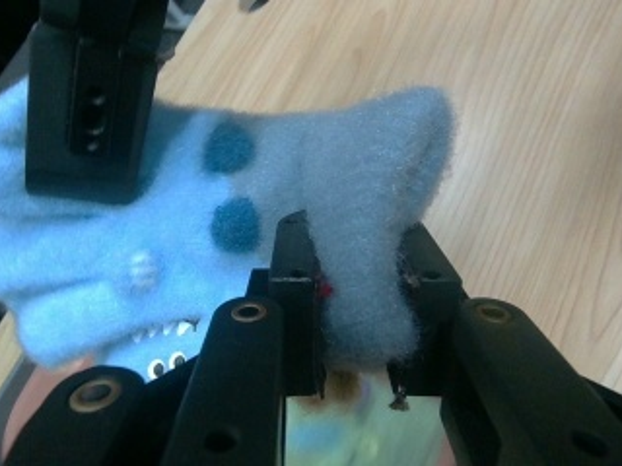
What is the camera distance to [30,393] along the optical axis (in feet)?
0.861

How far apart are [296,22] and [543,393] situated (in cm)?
42.2

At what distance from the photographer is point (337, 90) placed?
348 mm

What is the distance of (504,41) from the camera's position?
0.296 metres

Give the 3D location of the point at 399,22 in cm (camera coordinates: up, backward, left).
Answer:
(17.5, -34.8, -7.3)

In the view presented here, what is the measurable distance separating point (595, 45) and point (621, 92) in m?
0.040

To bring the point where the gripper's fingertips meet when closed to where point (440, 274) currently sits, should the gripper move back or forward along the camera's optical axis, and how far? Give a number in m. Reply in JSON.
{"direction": "back", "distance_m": 0.035}

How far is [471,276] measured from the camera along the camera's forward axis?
0.244m

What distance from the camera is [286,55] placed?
1.296 feet

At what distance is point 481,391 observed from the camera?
0.204 feet

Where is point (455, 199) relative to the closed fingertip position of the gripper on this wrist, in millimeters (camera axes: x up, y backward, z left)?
(28, -154, -82)

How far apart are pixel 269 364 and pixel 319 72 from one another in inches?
13.55

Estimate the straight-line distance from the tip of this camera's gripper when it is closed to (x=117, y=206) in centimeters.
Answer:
6.7

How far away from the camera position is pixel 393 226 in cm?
8.7

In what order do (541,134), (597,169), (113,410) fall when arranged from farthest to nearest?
(541,134) → (597,169) → (113,410)

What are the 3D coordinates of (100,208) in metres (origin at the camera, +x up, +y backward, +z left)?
(0.007, -0.120, 0.061)

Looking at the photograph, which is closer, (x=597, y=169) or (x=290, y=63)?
(x=597, y=169)

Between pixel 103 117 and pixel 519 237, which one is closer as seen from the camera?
pixel 103 117

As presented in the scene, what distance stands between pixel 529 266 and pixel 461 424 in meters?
0.187

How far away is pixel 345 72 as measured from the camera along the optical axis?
0.352 meters

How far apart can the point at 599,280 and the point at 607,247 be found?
19mm

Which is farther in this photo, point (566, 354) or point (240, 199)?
point (566, 354)

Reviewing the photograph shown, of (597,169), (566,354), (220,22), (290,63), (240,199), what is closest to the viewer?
(240,199)

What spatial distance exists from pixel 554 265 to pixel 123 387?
230 millimetres

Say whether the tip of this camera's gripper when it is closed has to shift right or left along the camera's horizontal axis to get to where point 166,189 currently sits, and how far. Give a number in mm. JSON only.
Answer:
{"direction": "left", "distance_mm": 50}

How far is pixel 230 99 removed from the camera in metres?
0.406

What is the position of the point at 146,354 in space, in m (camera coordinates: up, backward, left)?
(-0.036, -0.122, 0.048)
